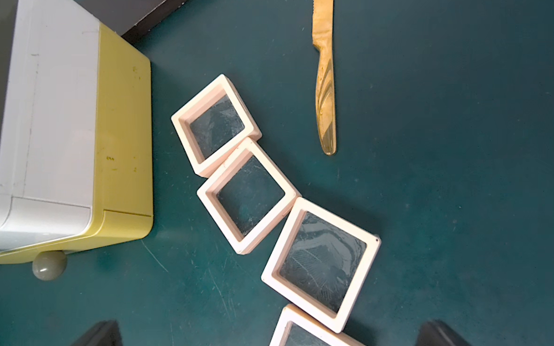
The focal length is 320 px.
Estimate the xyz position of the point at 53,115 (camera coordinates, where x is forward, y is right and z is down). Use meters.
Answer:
(0.232, -0.172, -0.041)

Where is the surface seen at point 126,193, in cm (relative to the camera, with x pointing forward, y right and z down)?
(29.1, -14.2, 1.8)

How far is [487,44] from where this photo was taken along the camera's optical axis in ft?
0.853

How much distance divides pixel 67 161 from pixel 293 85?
8.06 inches

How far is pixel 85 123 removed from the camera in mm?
259

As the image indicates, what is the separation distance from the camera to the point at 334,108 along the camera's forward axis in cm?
28.6

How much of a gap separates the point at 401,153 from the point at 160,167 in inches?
9.36

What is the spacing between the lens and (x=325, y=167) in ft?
0.917

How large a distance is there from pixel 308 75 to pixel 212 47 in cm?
12.0

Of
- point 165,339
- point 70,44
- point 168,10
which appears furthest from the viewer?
point 168,10

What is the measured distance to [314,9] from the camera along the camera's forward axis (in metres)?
0.316

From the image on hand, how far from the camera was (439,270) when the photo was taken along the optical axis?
0.780 ft

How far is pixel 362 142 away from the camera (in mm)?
274

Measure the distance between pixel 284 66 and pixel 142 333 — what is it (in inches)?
10.94

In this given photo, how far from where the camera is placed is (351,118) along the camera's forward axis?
0.282 meters

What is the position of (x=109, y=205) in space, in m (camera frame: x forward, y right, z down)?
(0.269, -0.147, 0.026)

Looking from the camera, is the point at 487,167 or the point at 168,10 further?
the point at 168,10

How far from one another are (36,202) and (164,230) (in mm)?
124

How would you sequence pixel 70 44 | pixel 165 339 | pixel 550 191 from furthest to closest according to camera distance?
pixel 165 339 → pixel 70 44 → pixel 550 191

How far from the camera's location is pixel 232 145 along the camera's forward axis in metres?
0.295

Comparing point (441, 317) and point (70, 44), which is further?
point (70, 44)

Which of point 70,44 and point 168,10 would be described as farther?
point 168,10

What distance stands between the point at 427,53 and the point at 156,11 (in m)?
0.301
